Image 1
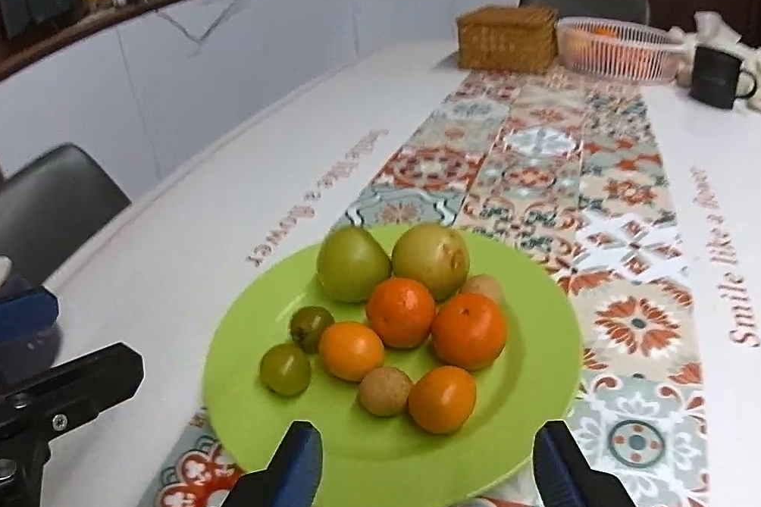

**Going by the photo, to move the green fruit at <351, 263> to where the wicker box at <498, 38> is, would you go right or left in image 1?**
right

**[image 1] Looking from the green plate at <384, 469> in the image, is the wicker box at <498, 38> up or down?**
up

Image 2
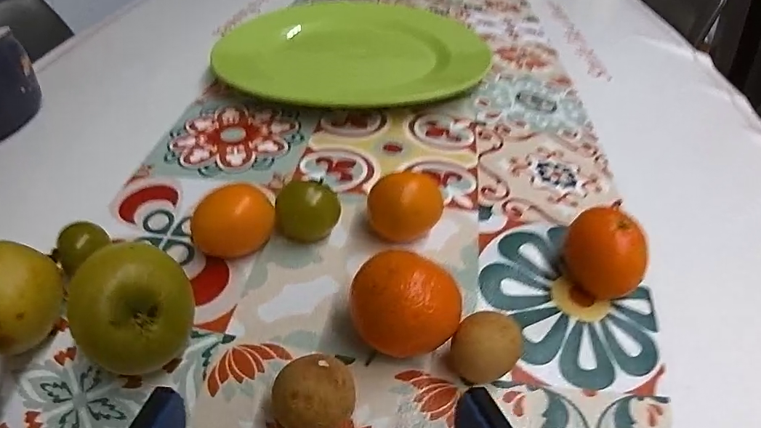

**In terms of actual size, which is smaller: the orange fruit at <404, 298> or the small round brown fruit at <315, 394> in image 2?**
small round brown fruit

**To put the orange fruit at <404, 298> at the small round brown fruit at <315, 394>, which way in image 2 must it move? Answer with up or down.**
down

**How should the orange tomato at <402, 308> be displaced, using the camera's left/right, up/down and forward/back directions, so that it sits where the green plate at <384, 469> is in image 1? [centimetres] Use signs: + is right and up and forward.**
[-0.6, -7.4, -4.3]

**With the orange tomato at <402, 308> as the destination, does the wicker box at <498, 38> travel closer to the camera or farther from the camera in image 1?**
closer

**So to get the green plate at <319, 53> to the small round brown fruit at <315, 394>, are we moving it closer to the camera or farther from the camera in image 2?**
closer

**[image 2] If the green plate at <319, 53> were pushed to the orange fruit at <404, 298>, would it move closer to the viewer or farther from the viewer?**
closer

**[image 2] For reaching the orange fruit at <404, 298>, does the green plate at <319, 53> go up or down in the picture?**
down

